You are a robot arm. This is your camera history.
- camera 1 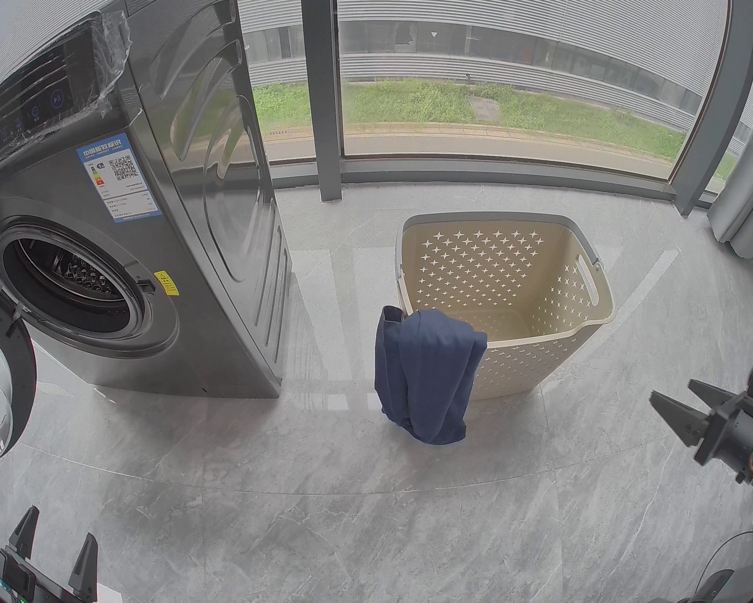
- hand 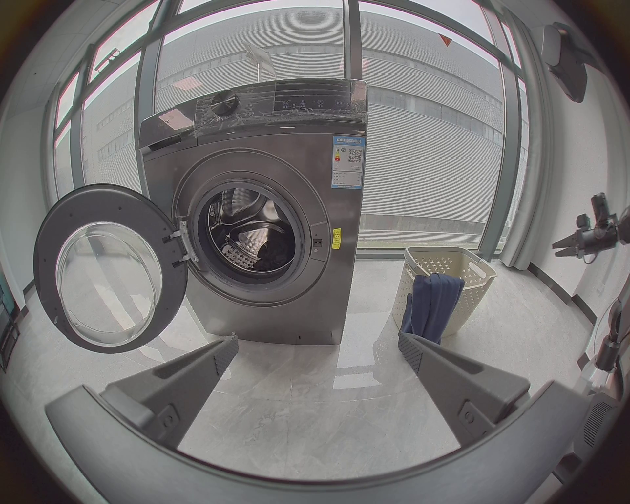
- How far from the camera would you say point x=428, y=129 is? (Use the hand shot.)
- ~90.1 cm
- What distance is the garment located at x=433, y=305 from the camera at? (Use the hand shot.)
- ~44.8 cm
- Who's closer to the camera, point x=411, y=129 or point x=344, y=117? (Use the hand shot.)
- point x=344, y=117
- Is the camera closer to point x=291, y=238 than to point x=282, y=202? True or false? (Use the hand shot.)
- false
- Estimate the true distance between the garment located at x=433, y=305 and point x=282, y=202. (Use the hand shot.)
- ~52.7 cm
